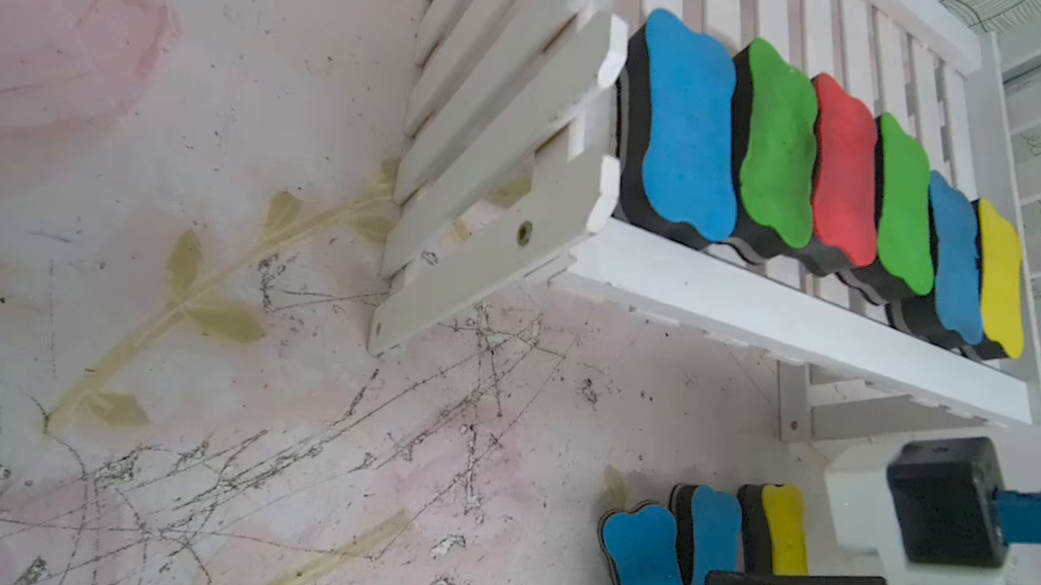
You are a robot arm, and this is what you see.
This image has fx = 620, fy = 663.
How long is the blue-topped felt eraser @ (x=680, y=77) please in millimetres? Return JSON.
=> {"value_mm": 72}
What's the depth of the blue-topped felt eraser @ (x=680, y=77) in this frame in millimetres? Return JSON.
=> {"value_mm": 196}
